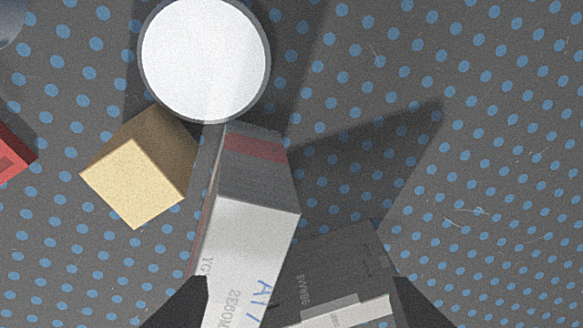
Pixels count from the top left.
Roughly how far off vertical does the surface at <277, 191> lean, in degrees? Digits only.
0
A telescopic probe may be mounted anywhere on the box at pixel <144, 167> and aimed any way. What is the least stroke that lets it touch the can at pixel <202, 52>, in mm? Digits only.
6
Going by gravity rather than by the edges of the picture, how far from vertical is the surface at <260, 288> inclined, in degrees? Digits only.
90
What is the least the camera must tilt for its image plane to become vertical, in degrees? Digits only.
66
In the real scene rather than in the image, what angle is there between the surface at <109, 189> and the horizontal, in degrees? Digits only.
0
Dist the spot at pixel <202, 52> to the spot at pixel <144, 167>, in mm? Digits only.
82
